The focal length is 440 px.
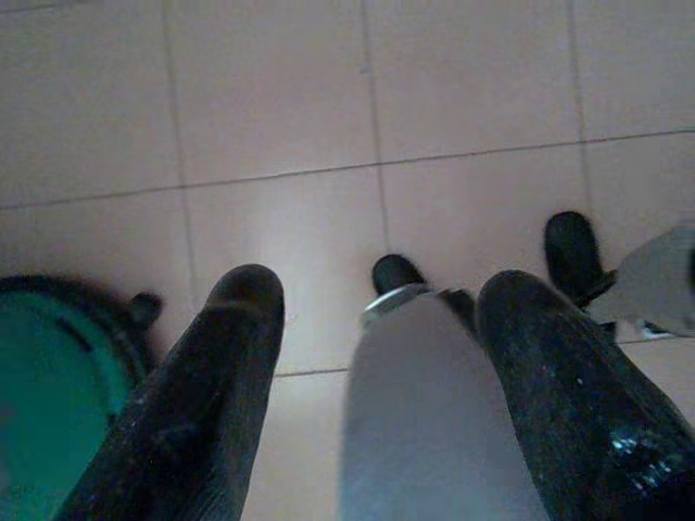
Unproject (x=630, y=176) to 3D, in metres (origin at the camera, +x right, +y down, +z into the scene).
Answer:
(0.387, -0.112, 0.611)

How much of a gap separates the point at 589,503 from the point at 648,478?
0.036 feet

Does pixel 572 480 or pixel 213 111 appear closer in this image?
pixel 572 480

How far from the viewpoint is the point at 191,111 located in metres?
0.626

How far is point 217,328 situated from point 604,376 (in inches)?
2.33

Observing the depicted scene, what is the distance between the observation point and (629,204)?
2.009 feet

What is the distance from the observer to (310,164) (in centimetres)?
63.1

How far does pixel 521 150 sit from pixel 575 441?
61.7 centimetres

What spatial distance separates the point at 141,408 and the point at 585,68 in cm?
70.2

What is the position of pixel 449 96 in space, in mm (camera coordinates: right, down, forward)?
(133, -224, 611)

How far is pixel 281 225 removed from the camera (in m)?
0.641

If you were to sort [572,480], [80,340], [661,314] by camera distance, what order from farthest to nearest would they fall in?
1. [80,340]
2. [661,314]
3. [572,480]

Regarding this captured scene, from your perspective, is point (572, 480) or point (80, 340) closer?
point (572, 480)

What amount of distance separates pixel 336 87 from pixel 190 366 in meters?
0.609

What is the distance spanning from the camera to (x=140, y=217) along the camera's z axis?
2.129 ft

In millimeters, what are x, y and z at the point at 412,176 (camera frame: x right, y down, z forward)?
(84, -115, 629)

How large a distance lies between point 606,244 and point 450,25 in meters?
0.377

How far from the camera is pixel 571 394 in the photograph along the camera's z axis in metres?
0.064

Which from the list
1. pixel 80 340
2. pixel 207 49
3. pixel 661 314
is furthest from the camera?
pixel 207 49

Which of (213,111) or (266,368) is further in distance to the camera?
(213,111)

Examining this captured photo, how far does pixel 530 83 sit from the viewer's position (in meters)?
0.605

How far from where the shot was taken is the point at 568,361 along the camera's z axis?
67 mm

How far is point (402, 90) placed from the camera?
0.614 metres
